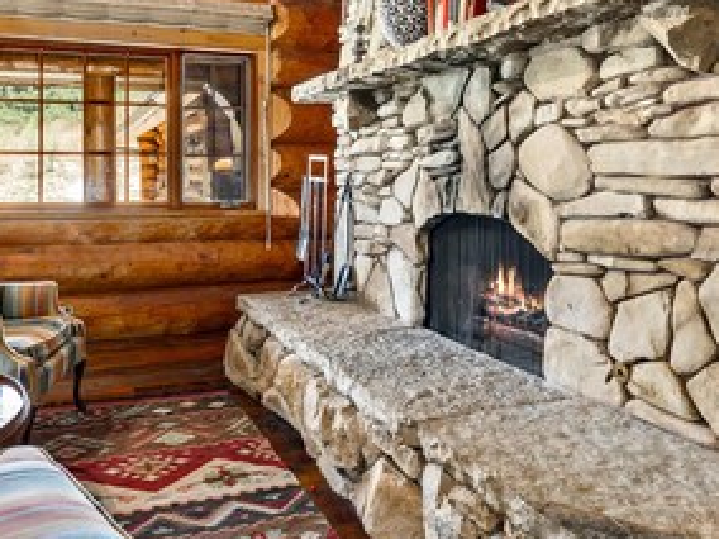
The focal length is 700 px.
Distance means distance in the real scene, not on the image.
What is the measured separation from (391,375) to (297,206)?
7.36 feet

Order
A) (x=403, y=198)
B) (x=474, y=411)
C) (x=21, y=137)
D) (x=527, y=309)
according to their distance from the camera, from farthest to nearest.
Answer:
(x=21, y=137) > (x=403, y=198) > (x=527, y=309) > (x=474, y=411)

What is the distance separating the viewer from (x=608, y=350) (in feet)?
7.27

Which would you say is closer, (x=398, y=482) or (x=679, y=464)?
(x=679, y=464)

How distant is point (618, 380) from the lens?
220 centimetres

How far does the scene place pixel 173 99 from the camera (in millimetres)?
4310

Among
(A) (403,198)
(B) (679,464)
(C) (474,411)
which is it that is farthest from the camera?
(A) (403,198)

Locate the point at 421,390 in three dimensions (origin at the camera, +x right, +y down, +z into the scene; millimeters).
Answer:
(187, 381, 2396)

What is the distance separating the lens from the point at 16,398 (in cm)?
213

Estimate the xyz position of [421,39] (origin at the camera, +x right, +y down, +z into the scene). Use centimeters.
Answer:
(24, -92, 271)

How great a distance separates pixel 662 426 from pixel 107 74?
3617 millimetres

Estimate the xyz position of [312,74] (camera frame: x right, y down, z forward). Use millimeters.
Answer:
(-326, -1320, 4554)

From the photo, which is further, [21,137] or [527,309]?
[21,137]

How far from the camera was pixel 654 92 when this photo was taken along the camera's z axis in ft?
6.46

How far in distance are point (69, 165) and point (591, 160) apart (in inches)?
126

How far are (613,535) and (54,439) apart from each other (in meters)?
2.42

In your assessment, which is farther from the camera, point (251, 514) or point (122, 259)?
point (122, 259)

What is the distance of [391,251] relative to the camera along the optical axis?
339 cm

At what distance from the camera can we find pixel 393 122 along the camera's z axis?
327 cm

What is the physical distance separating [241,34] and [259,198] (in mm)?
1080

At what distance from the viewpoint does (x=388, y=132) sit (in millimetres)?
3305

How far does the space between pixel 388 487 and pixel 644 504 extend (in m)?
0.82

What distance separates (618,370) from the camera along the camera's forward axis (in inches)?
86.5
